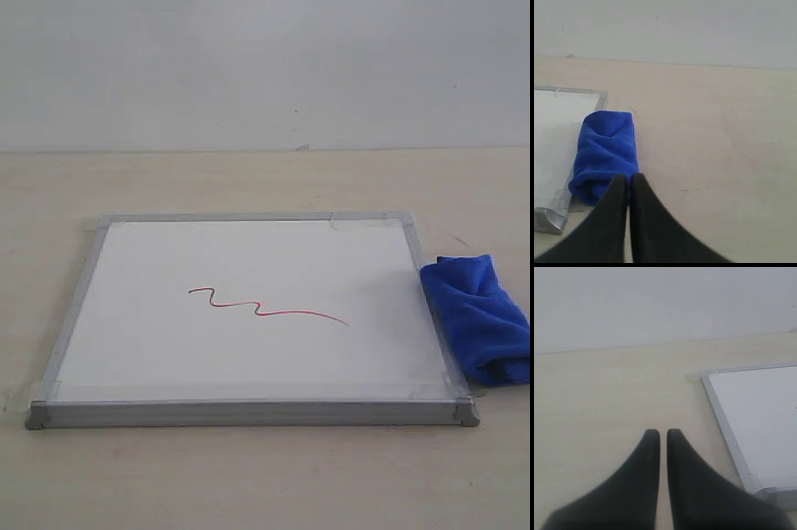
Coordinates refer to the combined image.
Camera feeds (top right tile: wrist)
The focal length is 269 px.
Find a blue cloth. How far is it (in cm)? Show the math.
Pixel: (607, 148)
Opposite edges: (577, 152), (637, 164)
Apparent size = √((637 − 577)² + (164 − 152)²) = 61 px
Real size ≈ 8.2 cm
Depth = focal length × real size ÷ apparent size = 269 × 8.2 ÷ 61 = 36.2 cm
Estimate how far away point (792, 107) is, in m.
0.514
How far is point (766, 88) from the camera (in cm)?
57.4
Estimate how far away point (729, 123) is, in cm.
46.9
